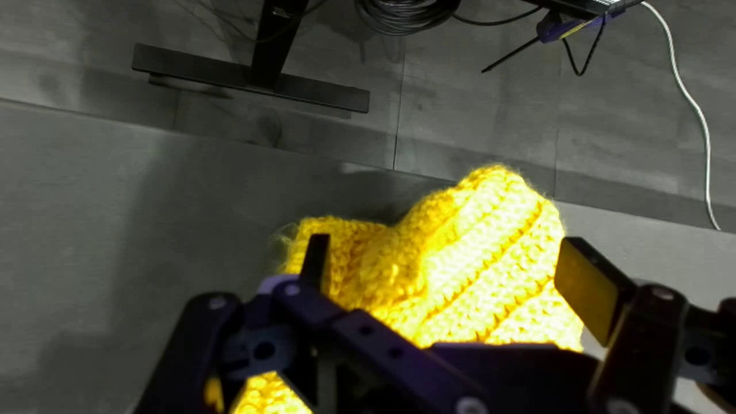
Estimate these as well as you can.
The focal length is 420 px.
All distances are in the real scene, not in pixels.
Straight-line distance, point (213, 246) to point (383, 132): 1057 millimetres.
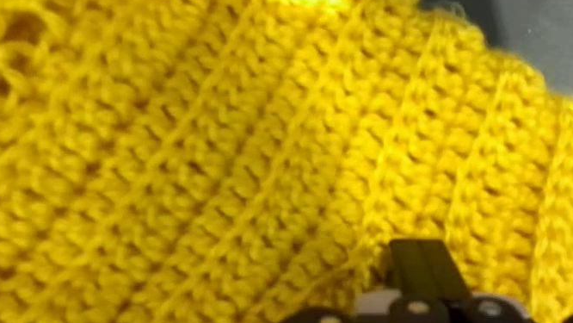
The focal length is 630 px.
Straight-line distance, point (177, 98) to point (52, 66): 32 millimetres.
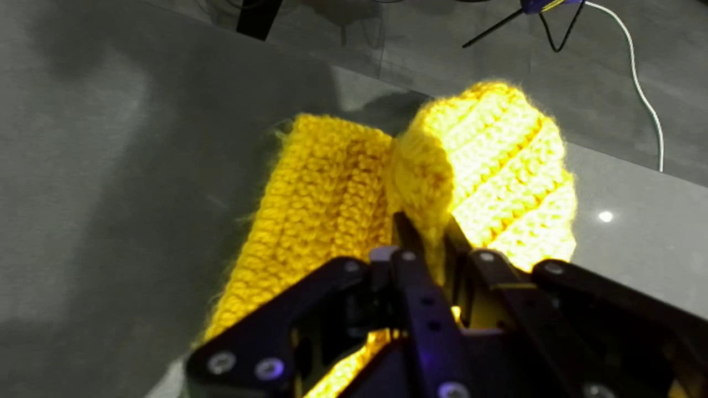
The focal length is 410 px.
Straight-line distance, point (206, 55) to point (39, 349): 146 millimetres.
